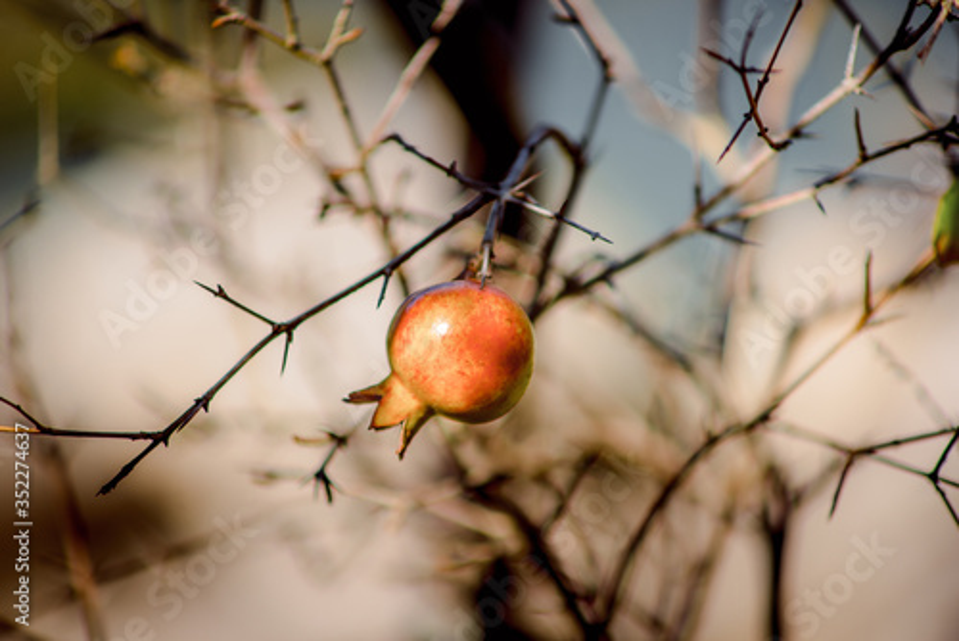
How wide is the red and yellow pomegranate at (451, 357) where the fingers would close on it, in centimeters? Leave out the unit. 4.4
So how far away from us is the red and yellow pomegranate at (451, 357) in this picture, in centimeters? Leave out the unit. 22.2
